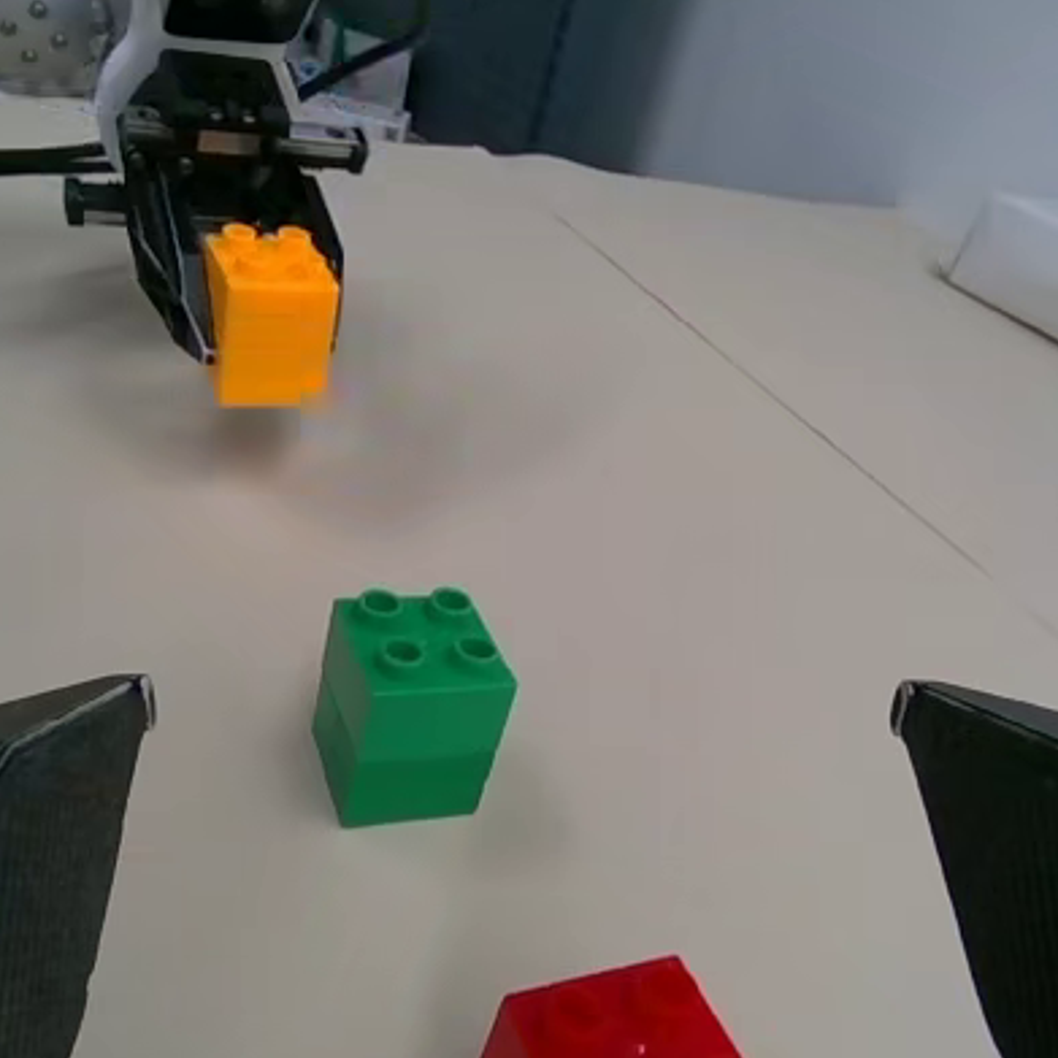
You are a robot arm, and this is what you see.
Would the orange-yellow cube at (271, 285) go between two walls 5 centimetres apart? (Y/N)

Y

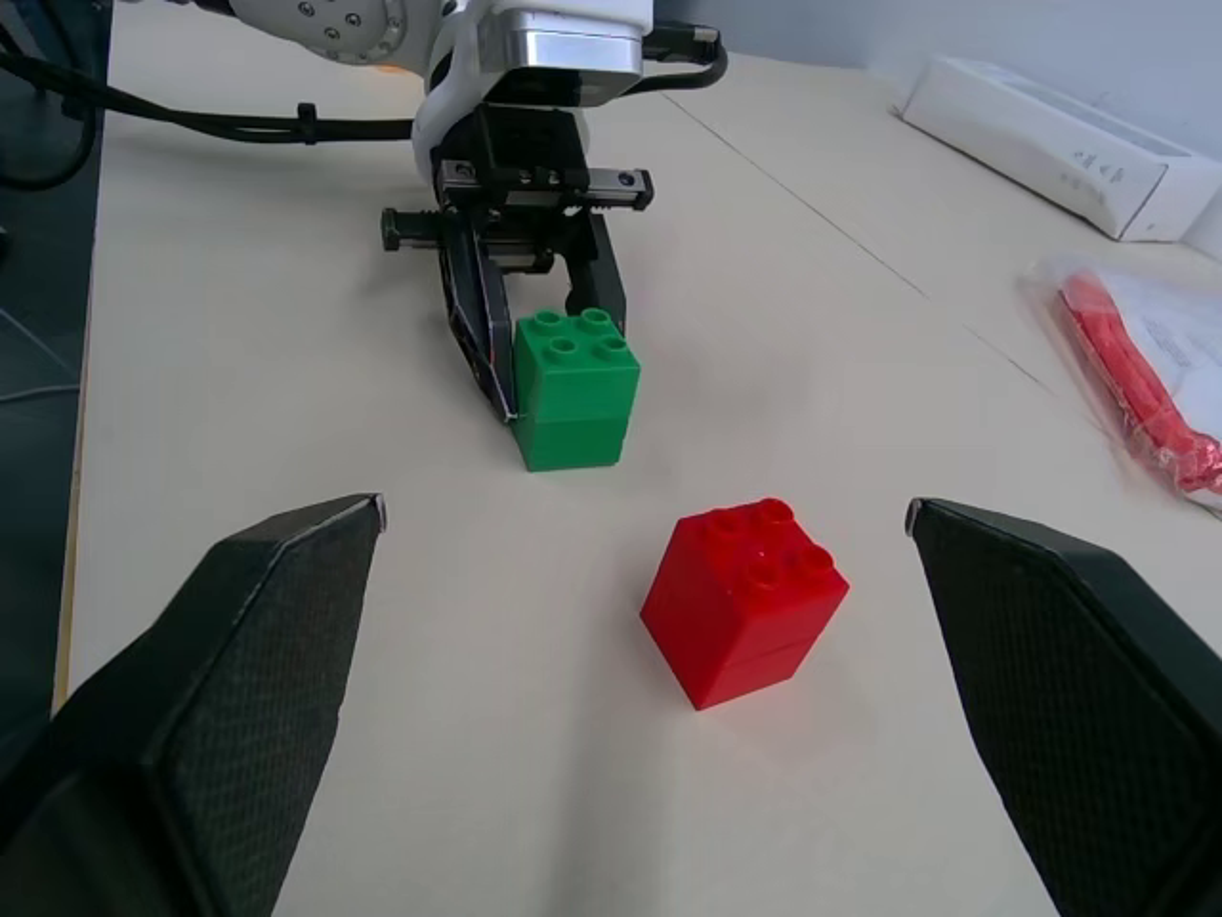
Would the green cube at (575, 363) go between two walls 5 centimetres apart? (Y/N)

Y

